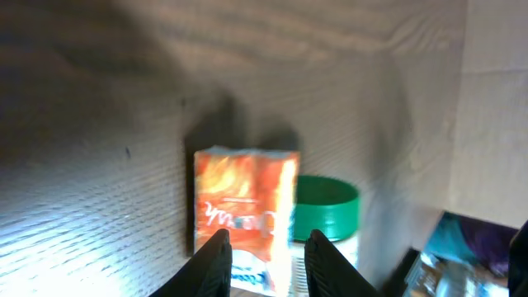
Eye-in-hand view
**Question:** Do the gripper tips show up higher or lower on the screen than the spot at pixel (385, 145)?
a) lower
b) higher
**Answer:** a

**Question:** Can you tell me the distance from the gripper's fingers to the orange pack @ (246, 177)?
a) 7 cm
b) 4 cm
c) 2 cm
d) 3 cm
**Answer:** b

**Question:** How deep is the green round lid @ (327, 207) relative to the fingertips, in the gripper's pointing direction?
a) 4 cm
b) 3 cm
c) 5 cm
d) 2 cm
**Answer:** c

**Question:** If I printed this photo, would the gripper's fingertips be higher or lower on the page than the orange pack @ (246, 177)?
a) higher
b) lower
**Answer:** b

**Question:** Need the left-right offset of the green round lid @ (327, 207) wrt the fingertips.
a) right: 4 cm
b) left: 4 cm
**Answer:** a

